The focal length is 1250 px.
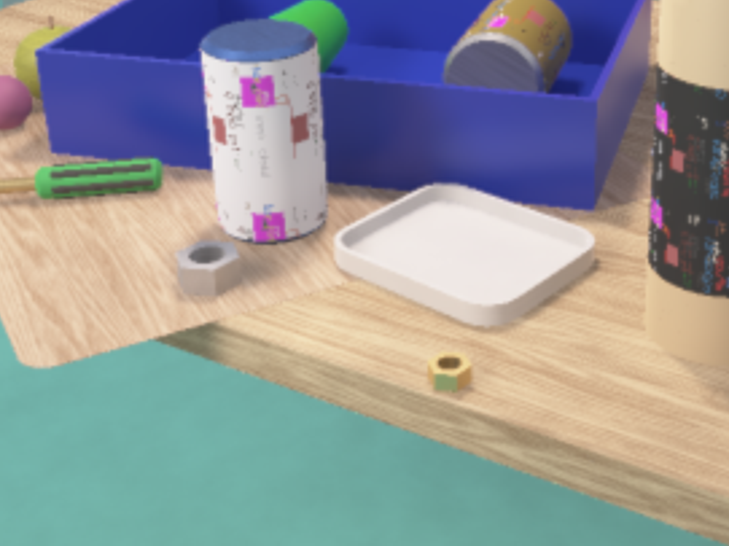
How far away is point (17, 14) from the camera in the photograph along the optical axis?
1.178 meters

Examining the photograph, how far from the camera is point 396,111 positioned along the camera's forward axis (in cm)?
79.2

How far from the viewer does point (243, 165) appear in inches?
29.01

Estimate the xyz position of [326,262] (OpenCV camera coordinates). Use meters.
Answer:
(-0.022, -0.007, 0.742)

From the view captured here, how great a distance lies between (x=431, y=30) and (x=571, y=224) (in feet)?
1.144

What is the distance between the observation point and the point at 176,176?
2.808 feet

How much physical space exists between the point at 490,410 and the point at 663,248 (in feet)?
0.384

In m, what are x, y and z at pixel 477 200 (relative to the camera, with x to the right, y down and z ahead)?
(0.070, -0.045, 0.782)

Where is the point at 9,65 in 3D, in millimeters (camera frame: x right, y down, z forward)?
(-287, -170, 1057)

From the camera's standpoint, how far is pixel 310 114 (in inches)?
28.94

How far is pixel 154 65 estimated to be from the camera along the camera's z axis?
83.6 centimetres

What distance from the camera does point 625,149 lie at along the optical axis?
0.859 metres

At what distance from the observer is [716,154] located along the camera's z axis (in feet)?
1.872

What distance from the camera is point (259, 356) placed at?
0.687 m
